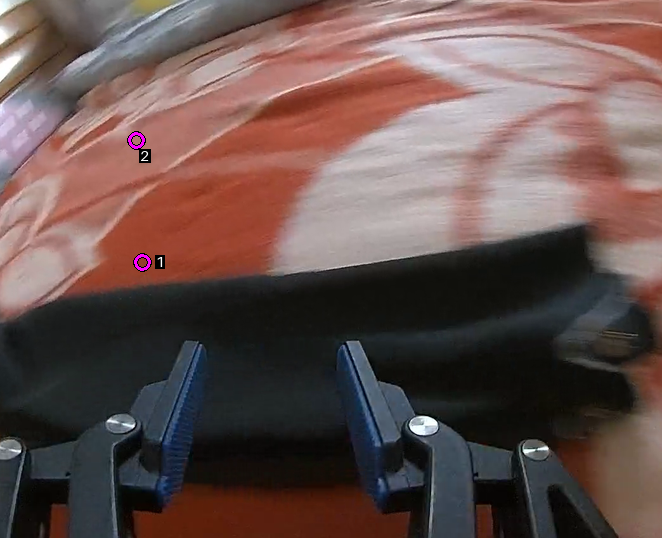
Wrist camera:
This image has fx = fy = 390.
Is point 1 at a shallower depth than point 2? yes
